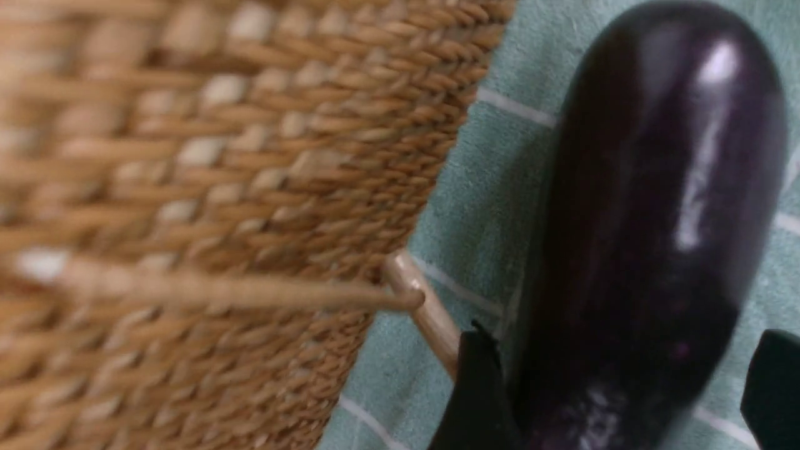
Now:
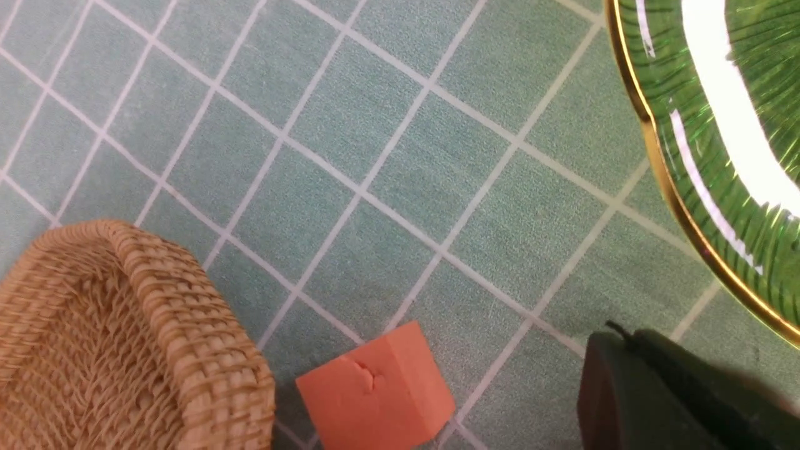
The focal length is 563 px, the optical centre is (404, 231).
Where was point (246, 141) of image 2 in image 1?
out of view
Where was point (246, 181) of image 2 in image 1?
out of view
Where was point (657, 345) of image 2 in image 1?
on the gripper
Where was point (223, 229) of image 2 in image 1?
out of view
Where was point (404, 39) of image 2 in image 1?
out of view
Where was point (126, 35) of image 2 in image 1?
out of view
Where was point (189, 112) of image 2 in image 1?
out of view
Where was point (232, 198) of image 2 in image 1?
out of view
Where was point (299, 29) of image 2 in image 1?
out of view
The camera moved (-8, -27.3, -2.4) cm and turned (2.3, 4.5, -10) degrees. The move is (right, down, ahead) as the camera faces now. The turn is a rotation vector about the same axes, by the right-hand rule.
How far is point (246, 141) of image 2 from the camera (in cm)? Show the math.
Match in image 1: out of view, so can't triangulate
Depth ≈ 25.0 cm
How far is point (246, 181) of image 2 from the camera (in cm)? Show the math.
Match in image 1: out of view, so can't triangulate
Depth ≈ 24.9 cm
